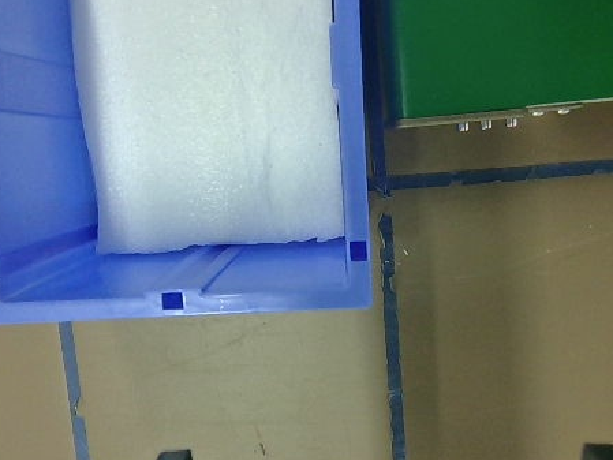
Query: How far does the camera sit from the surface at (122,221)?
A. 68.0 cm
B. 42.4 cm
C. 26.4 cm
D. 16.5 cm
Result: B.
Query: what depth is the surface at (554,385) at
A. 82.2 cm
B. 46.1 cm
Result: B.
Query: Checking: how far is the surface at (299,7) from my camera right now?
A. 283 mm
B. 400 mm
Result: B.
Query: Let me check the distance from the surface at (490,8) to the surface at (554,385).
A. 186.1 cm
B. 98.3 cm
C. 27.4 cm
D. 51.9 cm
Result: C.
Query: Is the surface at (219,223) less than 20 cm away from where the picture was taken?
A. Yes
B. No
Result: B.
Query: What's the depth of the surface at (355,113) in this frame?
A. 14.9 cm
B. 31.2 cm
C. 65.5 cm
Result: B.
